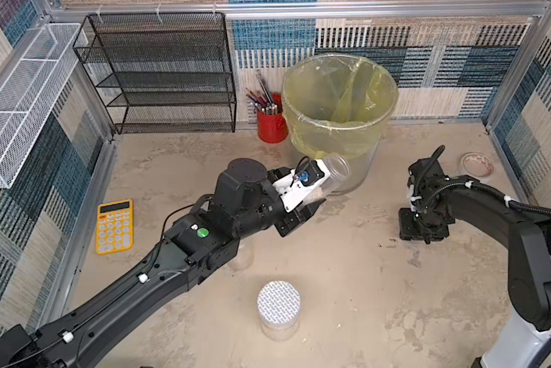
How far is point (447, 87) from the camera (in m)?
1.185
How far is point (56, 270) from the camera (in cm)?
99.1
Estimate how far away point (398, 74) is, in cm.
114.9
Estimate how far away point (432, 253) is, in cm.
96.5
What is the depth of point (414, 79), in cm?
116.2
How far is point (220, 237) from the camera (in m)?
0.543
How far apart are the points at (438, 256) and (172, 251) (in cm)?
68.6
